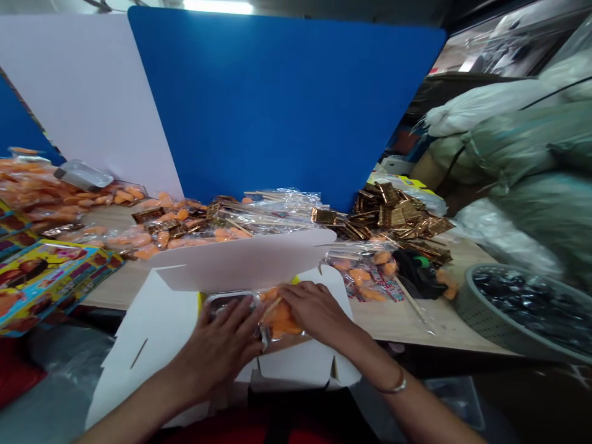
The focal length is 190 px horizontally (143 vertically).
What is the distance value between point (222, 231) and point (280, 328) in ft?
1.142

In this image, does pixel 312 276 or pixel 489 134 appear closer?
pixel 312 276

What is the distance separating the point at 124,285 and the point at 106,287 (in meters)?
0.036

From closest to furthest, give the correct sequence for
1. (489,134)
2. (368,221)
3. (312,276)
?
(312,276)
(368,221)
(489,134)

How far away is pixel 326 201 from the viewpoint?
69.3 cm

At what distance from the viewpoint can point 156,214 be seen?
1.960ft

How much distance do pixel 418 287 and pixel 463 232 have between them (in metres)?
0.385

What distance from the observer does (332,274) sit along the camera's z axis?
491mm

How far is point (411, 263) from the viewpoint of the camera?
1.751ft

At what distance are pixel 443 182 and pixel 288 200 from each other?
1.218m

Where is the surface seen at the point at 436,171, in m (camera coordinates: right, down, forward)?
(0.898, -0.431, 1.370)

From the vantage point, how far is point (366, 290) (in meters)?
0.475

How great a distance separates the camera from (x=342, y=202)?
0.701 metres

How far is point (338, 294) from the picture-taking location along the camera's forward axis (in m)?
0.445

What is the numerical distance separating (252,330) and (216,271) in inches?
4.92

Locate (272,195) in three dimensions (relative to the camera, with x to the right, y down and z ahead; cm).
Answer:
(-7.9, -11.9, 64.1)

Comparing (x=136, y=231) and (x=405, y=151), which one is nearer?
(x=136, y=231)

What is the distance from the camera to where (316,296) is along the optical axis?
0.329 metres

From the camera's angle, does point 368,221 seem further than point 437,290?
Yes

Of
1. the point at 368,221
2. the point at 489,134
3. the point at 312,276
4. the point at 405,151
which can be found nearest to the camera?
the point at 312,276

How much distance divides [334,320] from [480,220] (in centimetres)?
103.3

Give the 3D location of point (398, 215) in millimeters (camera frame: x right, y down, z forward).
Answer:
(326, -28, 668)

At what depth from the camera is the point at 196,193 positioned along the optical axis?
24.25 inches
